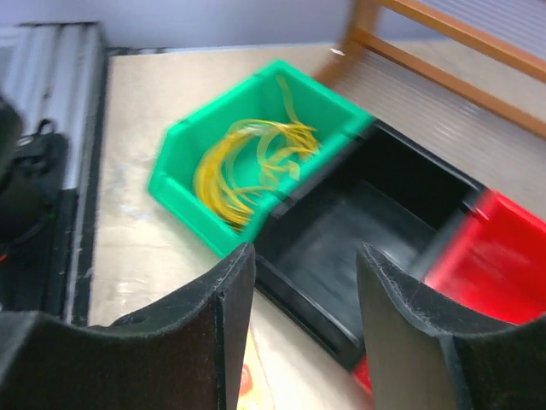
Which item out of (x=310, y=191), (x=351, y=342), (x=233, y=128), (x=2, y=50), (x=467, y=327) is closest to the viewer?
(x=467, y=327)

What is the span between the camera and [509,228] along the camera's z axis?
28.5 cm

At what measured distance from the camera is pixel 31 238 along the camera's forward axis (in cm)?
34.9

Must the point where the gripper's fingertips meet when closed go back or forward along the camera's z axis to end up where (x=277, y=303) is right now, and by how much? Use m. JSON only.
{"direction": "forward", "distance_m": 0.142}

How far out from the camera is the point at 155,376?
0.057 metres

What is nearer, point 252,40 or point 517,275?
point 517,275

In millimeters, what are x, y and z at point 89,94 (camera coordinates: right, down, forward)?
(-217, -131, 462)

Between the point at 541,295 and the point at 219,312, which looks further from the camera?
the point at 541,295

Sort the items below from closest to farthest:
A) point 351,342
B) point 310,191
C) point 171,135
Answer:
point 351,342, point 310,191, point 171,135

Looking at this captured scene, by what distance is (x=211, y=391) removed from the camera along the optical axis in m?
0.083

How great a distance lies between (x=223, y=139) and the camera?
1.233 feet

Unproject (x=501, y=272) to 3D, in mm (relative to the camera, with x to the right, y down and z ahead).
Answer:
(208, 61, 317)

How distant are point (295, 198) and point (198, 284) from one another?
0.193 m

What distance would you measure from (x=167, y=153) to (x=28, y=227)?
5.40 inches

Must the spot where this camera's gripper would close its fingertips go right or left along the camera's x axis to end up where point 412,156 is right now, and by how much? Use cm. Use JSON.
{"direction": "right", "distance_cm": 11.1}

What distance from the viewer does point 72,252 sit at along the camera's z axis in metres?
0.355

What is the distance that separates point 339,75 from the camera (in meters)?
0.468

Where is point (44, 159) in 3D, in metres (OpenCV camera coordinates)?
(-0.229, -0.046, 0.395)

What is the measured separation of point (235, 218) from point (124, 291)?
0.381 feet

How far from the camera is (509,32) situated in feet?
1.116

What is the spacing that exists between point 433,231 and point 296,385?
0.194m

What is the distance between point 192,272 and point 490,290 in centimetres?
27.3

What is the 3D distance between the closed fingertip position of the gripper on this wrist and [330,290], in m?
0.192

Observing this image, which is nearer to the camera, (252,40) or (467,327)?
(467,327)

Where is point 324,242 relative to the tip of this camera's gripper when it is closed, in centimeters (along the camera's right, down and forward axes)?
(3.7, 1.8, 20.3)

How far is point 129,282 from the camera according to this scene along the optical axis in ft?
1.119

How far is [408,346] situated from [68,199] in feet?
1.260
